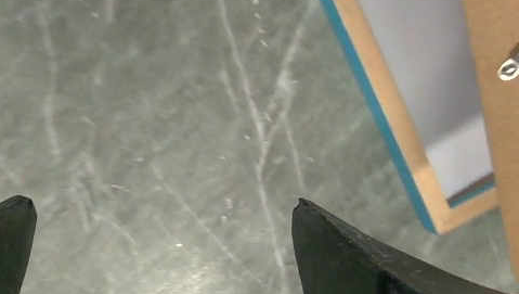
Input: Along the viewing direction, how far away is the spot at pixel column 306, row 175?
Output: 35.6 cm
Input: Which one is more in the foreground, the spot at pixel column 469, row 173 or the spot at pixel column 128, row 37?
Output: The spot at pixel column 128, row 37
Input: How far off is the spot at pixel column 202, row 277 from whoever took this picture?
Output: 34.9 cm
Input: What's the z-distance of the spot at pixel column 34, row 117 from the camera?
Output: 30.7 cm
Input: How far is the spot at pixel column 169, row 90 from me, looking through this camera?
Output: 32.6 cm
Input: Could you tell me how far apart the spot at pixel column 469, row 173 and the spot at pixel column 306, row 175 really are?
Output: 12.5 cm
